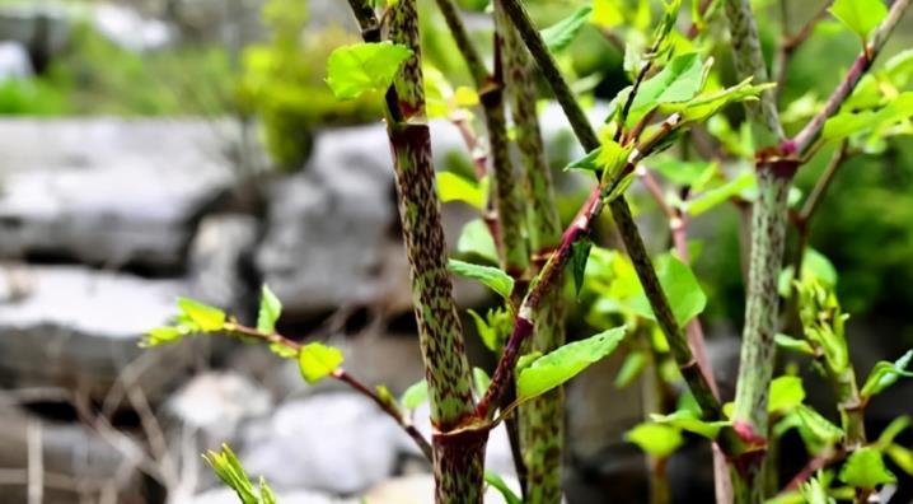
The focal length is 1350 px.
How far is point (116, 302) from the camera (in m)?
4.40
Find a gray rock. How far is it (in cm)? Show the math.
Position in the image: (323, 444)
Edge pixels: (239, 453), (402, 439)
Apparent size = sqrt((402 - 239)**2 + (453 - 439)**2) = 164 px
Actual size ~ 42.0 cm
Depth = focal length * actual size / apparent size = 1350 * 42.0 / 164 = 345.7 cm
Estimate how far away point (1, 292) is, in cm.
440.0
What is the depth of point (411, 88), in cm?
119.5
